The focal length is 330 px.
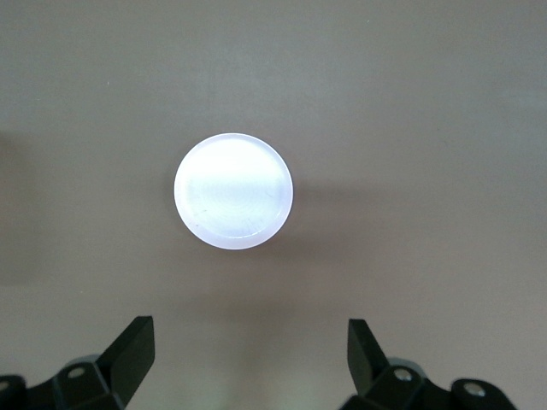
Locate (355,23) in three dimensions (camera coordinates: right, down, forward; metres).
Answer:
(0.118, -0.270, 0.483)

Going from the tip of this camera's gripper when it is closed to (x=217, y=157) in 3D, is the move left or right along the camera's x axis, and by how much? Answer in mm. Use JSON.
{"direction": "left", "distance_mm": 79}

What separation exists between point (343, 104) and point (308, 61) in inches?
3.29

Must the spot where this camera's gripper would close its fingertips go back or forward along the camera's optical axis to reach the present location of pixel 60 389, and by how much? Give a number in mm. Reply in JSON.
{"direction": "back", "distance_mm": 65}

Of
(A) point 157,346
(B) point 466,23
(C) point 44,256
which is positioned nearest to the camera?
(B) point 466,23

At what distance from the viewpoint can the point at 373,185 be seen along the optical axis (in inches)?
21.15

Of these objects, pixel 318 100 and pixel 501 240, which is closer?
pixel 318 100

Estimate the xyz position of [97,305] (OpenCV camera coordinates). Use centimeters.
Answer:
(-30.9, 17.1, 56.8)

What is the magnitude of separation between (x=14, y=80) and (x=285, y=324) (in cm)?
57.5

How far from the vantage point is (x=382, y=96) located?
1.664 feet

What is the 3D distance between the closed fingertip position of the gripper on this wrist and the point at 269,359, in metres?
0.49

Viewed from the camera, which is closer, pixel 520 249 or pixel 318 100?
pixel 318 100

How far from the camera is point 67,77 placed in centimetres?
48.7

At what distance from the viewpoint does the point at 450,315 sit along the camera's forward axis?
0.59 m

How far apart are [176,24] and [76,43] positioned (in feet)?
0.49

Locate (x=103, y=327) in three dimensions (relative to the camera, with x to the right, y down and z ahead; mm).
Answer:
(-302, 214, 578)

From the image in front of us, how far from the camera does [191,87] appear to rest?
496mm

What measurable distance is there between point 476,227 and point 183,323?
1.747ft

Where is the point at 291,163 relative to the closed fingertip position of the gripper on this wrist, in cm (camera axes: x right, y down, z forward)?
(3.7, -12.8, 36.1)

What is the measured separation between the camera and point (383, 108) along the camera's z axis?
0.51 metres

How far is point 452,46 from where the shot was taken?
494 millimetres

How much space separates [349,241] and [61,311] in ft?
1.68

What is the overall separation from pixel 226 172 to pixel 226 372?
369 millimetres

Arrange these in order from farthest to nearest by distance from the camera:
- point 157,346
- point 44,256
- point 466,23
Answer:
point 157,346
point 44,256
point 466,23

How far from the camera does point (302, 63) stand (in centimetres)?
49.3

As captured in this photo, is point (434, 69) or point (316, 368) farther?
point (316, 368)

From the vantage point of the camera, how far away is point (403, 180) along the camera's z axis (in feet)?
1.76
